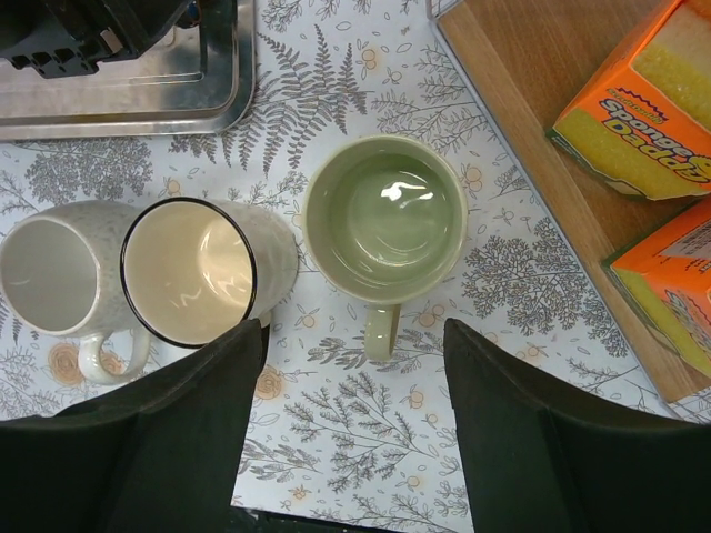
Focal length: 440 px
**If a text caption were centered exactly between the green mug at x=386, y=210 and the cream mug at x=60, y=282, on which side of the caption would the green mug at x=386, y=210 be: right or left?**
right

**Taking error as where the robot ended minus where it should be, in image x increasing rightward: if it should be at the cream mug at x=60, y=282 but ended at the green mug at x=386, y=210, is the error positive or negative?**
positive

